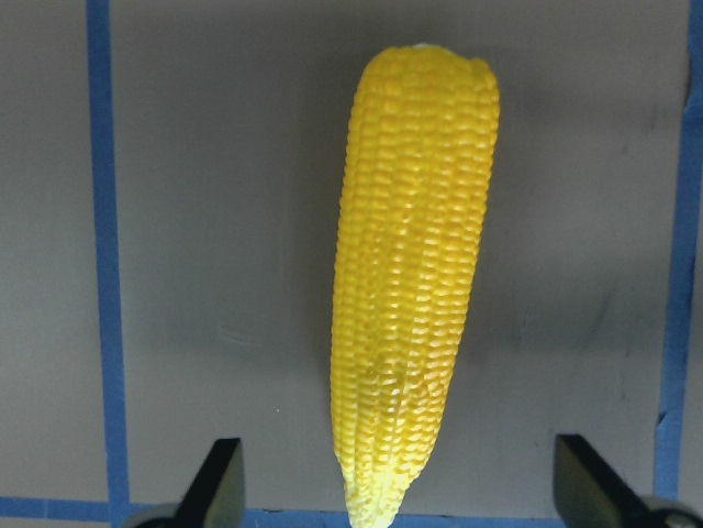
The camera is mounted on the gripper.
<question>From where the fingers are now, what move reaches the corn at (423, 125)? Give all three directions. [centimetres] Just the number. Positive means right and up and forward.</question>
<answer>(+0.9, +10.1, +0.8)</answer>
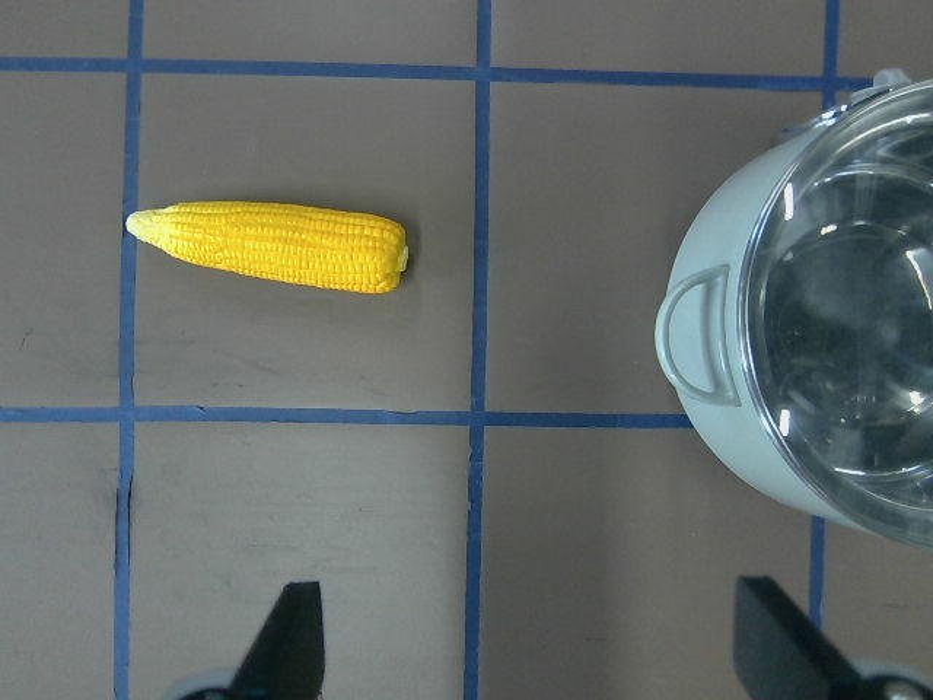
<question>From where the fingers are now, what move reaches the lid? Give all three directions. [centimetres] Just the number. Count right and up and forward as positive.</question>
<answer>(+21.7, +7.9, +26.9)</answer>
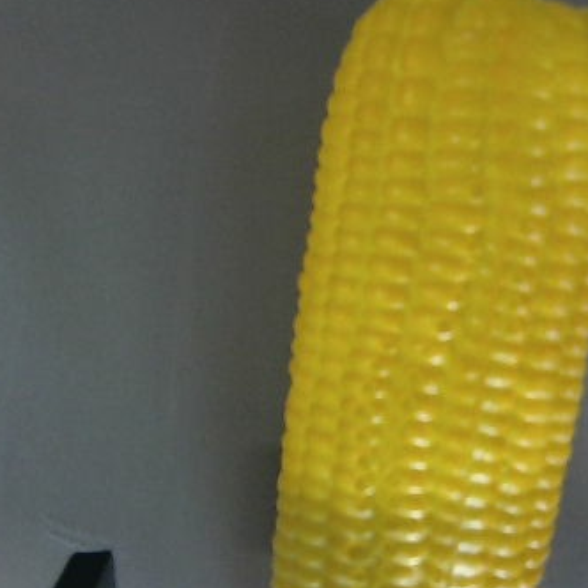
<question>From where the fingers are now, what move reaches the corn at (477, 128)? Give all three directions. [centimetres] Just the number. Count right and up and forward as positive.</question>
<answer>(+1.5, +8.3, -3.0)</answer>
